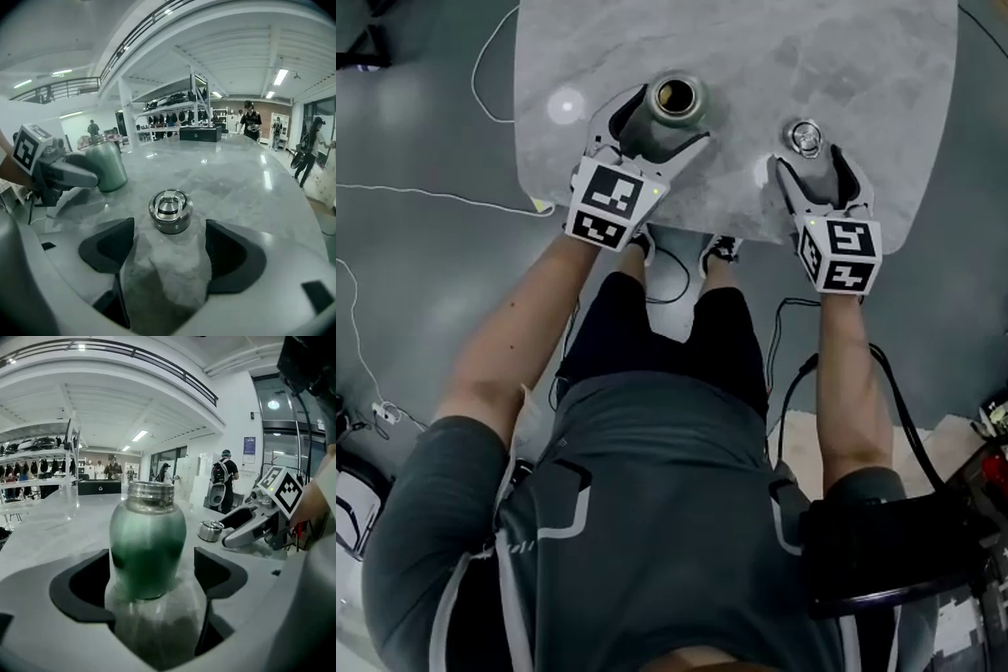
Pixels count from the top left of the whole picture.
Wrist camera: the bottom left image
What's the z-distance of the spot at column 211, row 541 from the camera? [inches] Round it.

8 in

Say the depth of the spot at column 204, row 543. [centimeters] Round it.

20 cm

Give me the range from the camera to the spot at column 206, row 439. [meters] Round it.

2.87 m

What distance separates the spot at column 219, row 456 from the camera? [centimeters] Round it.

256 cm

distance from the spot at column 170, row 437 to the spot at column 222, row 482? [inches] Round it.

132 in

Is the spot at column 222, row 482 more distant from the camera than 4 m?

No

